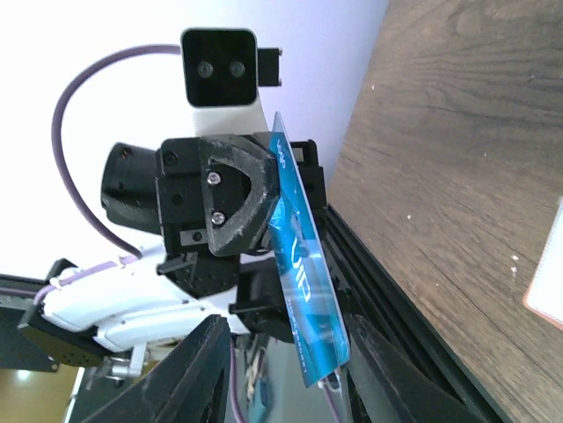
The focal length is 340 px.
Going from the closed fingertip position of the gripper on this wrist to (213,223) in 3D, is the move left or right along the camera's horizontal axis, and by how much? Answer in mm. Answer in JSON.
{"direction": "left", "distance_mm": 37}

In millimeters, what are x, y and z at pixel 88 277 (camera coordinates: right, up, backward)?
(-212, -73, -377)

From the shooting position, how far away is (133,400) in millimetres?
54

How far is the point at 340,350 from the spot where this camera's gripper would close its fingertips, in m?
0.016

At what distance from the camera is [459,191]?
30.5cm

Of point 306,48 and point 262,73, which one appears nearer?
point 262,73

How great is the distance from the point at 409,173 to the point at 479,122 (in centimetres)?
10.1

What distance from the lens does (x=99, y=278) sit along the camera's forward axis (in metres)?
0.369

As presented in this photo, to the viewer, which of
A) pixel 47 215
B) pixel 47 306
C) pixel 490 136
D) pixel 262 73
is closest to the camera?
pixel 262 73

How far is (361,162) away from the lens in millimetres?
522

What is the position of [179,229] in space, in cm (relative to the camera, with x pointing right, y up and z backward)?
(-6.0, -1.1, -20.7)

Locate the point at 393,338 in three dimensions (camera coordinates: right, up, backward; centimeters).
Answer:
(11.7, -13.1, -35.2)

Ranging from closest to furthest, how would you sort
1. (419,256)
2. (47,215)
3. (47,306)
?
(419,256) → (47,306) → (47,215)

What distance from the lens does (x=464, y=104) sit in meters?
0.323

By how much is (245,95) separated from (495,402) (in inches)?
10.25

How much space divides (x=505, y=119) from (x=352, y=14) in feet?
1.425

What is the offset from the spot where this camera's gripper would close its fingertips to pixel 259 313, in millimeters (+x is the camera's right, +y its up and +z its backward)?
(-25, -79, -289)

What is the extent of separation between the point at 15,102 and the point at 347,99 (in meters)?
0.582

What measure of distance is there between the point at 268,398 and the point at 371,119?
0.589 meters

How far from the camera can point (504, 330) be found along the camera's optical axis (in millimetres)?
235

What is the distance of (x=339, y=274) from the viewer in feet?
1.614

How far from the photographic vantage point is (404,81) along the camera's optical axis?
0.446 meters

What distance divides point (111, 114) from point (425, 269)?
1.827 ft

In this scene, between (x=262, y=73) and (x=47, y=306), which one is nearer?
(x=262, y=73)

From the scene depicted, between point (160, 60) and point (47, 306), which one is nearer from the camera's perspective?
point (47, 306)

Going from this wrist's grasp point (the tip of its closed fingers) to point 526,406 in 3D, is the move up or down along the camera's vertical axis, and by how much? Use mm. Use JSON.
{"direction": "down", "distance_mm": 86}

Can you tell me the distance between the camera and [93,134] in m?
0.605
